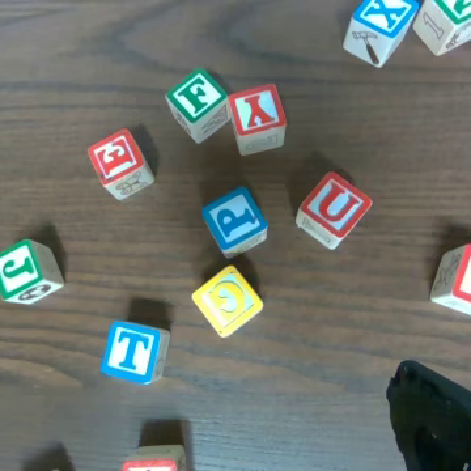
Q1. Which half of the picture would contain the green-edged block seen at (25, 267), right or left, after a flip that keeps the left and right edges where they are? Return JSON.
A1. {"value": "left"}

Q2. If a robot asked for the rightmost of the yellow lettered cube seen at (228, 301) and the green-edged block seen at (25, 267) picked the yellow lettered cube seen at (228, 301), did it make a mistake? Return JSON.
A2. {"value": "no"}

